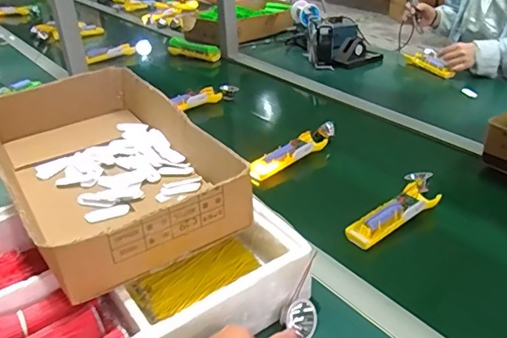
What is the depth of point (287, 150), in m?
0.87
